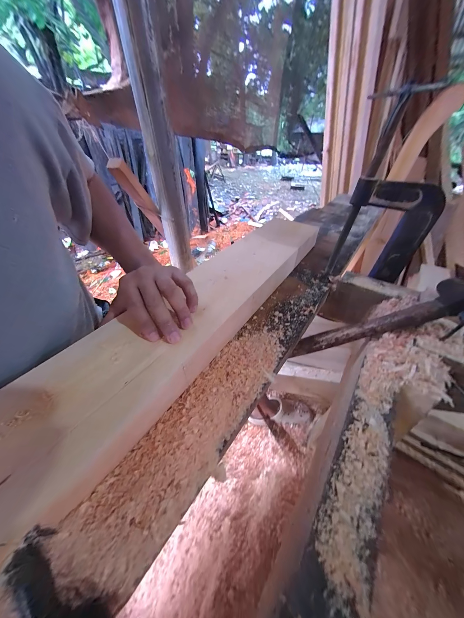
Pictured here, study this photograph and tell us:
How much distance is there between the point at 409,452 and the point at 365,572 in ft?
2.002

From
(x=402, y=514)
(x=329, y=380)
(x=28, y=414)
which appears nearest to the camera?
(x=28, y=414)

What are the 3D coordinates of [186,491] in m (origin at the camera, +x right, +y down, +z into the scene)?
(-0.040, 0.160, 0.172)

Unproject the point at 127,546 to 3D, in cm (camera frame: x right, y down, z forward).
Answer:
(-7.9, 17.9, 14.8)

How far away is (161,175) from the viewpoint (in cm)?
60.4

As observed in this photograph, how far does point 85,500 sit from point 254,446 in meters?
0.707

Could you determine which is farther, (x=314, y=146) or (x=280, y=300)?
(x=314, y=146)

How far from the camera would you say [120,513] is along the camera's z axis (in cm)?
16.1

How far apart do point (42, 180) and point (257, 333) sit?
30.1 centimetres

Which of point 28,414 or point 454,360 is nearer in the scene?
point 28,414

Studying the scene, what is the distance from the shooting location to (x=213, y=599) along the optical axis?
37.3 centimetres

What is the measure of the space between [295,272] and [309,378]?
433mm

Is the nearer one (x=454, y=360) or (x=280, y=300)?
(x=454, y=360)

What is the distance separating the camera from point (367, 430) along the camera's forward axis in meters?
0.211

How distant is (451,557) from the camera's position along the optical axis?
0.360 meters

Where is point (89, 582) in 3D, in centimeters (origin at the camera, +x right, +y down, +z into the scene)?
(-9.7, 18.6, 13.4)

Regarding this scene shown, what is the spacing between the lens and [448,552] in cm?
36.5

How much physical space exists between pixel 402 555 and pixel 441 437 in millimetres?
327

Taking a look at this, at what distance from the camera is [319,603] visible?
0.448 ft

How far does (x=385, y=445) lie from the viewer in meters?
0.201

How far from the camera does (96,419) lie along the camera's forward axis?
0.172 m

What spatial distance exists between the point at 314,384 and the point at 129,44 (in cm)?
102.2

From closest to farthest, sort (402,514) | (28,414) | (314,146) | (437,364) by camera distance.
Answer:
1. (28,414)
2. (437,364)
3. (402,514)
4. (314,146)
